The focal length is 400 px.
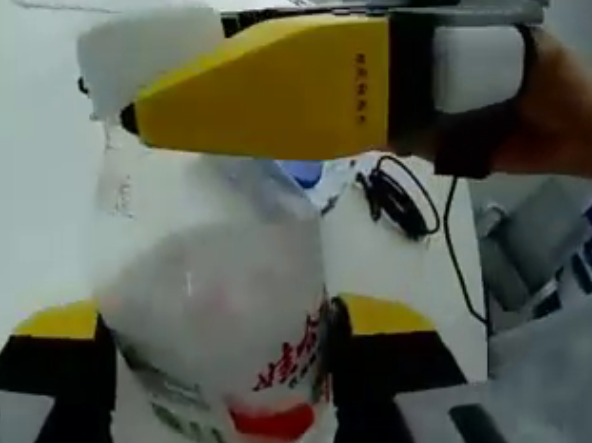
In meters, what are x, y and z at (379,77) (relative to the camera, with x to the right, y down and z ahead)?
(0.017, -0.027, 0.073)

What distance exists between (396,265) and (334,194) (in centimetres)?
9.7

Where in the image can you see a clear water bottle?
(217,358)

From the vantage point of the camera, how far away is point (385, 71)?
2.91 inches

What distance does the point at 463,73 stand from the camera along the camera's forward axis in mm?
83

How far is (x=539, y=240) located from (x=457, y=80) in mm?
2394

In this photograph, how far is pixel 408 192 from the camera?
1.749 ft

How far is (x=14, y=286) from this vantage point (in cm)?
14.3

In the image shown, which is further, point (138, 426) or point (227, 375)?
point (138, 426)

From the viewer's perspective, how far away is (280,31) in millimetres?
64

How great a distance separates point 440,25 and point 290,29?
0.132 ft

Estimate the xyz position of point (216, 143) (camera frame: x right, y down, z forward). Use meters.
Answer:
(-0.014, -0.013, 0.066)

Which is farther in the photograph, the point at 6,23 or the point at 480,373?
the point at 480,373

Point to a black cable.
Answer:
[404, 210]

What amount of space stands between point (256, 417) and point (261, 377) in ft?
0.051

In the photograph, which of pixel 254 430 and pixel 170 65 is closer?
pixel 170 65

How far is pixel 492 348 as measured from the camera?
413 millimetres

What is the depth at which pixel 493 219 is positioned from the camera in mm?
1965

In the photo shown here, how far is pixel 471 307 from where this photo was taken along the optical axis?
44.0 cm
